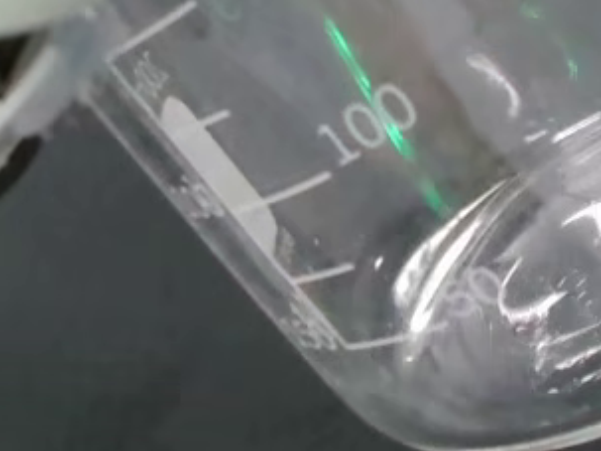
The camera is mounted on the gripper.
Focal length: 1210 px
How far from the camera would you say the surface at (80, 259) is?
Options: 353mm | 198mm | 627mm | 1114mm
353mm
Report the depth value at the surface at (32, 446).
Options: 623mm | 299mm
299mm
Tell me how far into the scene the surface at (121, 169) sits, measured from the camera.
Options: 645mm | 383mm
383mm
Kindly provide the distance between the surface at (80, 259) and the surface at (82, 330).
Options: 50mm | 20mm | 31mm | 79mm
31mm
How far does the surface at (70, 324) lie from the point of view of this shot?
Options: 82mm | 331mm | 164mm
331mm
Find the distance between the surface at (106, 398) and the camera.
Options: 902mm | 307mm | 526mm | 179mm
307mm
For this image, is the surface at (233, 330) less than 100mm away from the camera?
Options: Yes | No
No
